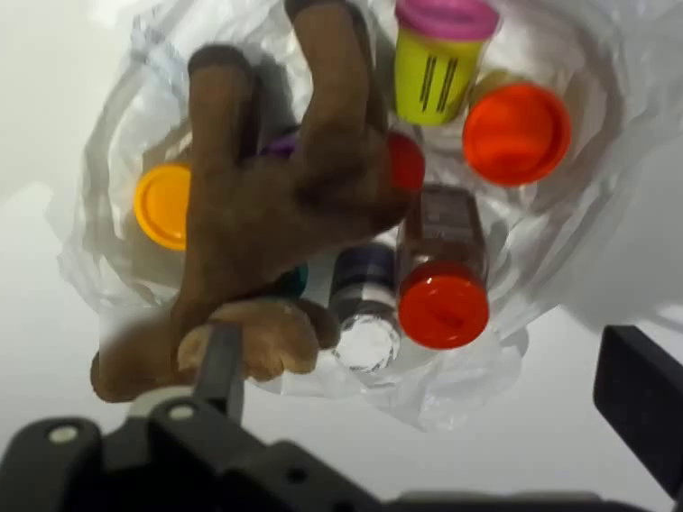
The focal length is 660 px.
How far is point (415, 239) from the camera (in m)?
0.342
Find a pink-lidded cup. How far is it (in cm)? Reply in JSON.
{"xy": [438, 59], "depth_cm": 32.3}
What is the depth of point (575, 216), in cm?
37.7
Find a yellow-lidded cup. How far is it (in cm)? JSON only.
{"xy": [162, 205], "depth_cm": 37.8}
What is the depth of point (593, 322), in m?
0.448
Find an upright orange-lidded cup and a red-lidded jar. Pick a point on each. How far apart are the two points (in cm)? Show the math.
Upright orange-lidded cup: at (516, 132), depth ≈ 33.2 cm
Red-lidded jar: at (444, 305), depth ≈ 32.8 cm
Offset across the image ≈ 9.4 cm
Depth offset = 33.2 - 32.8 = 0.4 cm
Straight-line distance = √(offset across the image² + depth offset²) = √(9.4² + 0.4²) = 9.4 cm
